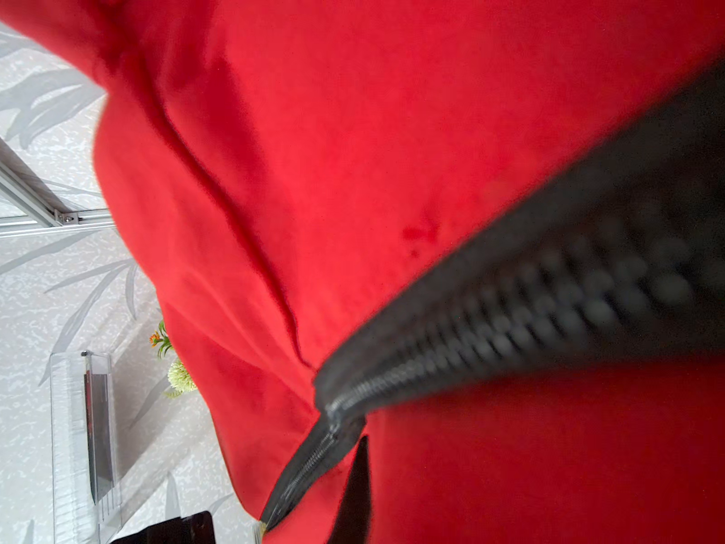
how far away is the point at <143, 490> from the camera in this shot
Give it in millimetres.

677 mm

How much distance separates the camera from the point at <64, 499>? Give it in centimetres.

55.5 cm

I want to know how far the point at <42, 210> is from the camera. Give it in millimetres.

678 mm

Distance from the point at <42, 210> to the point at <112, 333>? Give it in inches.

11.2 in

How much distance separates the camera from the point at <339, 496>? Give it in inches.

4.9 in

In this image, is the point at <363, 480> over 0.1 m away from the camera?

no

